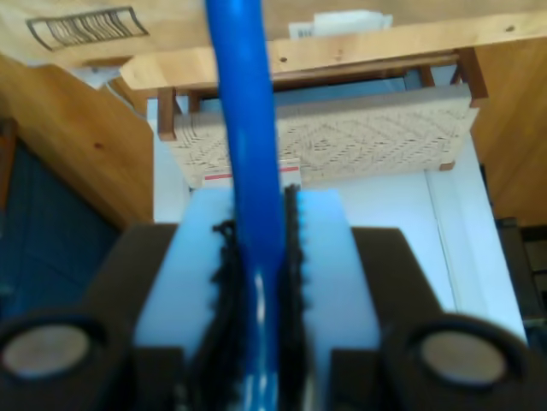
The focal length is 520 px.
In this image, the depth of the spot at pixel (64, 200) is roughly 7.8 feet.
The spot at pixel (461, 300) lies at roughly 5.4 feet from the camera.
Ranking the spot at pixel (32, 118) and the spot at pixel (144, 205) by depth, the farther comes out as the spot at pixel (144, 205).
